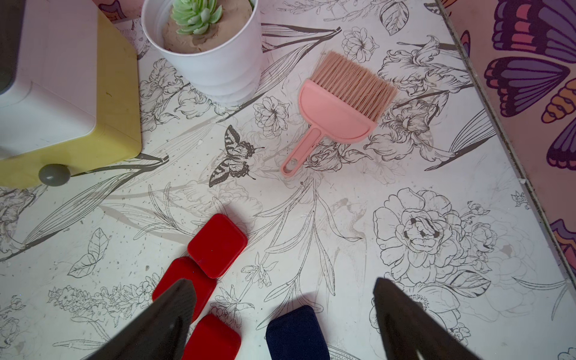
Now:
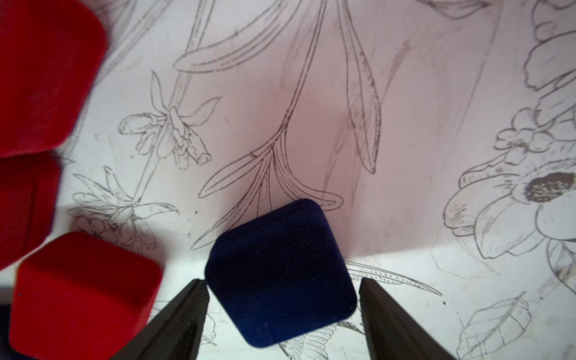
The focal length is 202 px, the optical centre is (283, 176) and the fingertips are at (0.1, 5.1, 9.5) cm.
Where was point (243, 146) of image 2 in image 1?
[283, 280]
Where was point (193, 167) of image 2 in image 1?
[264, 287]
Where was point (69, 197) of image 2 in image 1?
[213, 297]
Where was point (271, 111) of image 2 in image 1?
[295, 267]
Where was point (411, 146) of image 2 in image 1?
[347, 284]
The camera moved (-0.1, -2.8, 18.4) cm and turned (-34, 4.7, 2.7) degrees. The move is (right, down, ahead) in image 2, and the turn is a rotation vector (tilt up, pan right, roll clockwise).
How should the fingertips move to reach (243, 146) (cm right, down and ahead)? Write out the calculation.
In image 1: (283, 280)
Lens distortion: small, but non-square pixels can throw off triangulation
Depth by eye ≈ 9.3 cm
Right of the camera = (x − centre x) × depth ÷ focal length = (243 − 283) × 9.3 ÷ 202 = -1.8 cm
Down from the camera = (y − centre y) × depth ÷ focal length = (146 − 176) × 9.3 ÷ 202 = -1.4 cm
From the fingertips = (right, down, depth) − fingertips = (-1.8, -1.4, 9.3) − (0.1, 5.1, 9.5) = (-1.9, -6.5, -0.2) cm
Between the fingers? no
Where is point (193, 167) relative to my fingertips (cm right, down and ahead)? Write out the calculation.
In image 1: (264, 287)
Lens distortion: small
Without the rotation = (264, 287) rotated by (34, -4.7, -2.7) degrees = (252, 159)
Disparity in x = 252 − 193 = 59 px
Pixels from centre = 252 − 283 = -31 px
Depth = (focal length × move right − pixels from centre × move ahead) ÷ disparity = (202 × (-0.1) − (-31) × 18.4) ÷ 59 = (-20.2 − (-570.4)) ÷ 59 = 550.2 ÷ 59 = 9.3 cm
Right of the camera = (x − centre x) × depth ÷ focal length = (193 − 283) × 9.3 ÷ 202 = -4.1 cm
Down from the camera = (y − centre y) × depth ÷ focal length = (167 − 176) × 9.3 ÷ 202 = -0.4 cm
From the fingertips = (right, down, depth) − fingertips = (-4.1, -0.4, 9.3) − (0.1, 5.1, 9.5) = (-4.2, -5.5, -0.2) cm
Between the fingers? no
